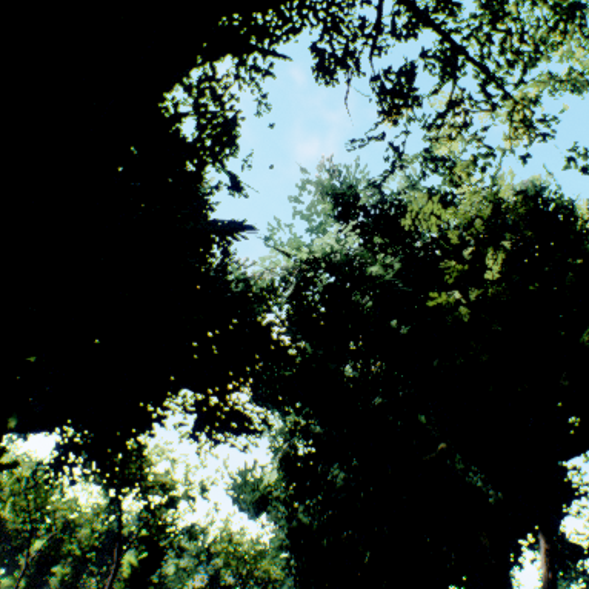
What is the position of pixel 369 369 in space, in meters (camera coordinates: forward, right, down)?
(27.15, 4.26, 3.96)

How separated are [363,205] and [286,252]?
245 inches

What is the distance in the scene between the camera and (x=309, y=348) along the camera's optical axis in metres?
34.0

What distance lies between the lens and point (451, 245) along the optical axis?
28333 millimetres

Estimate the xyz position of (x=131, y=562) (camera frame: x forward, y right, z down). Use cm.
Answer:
(6261, -1788, 2981)

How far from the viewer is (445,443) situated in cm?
2890

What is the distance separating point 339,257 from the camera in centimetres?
3044

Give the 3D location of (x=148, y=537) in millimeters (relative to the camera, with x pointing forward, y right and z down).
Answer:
(53629, -13819, 23374)

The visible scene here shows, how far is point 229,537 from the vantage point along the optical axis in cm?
8577

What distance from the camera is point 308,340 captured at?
30861 millimetres

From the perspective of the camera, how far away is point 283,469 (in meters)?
41.1

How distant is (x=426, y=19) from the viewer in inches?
296

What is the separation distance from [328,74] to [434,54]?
3.94 m

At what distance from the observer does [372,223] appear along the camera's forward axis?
3113 cm
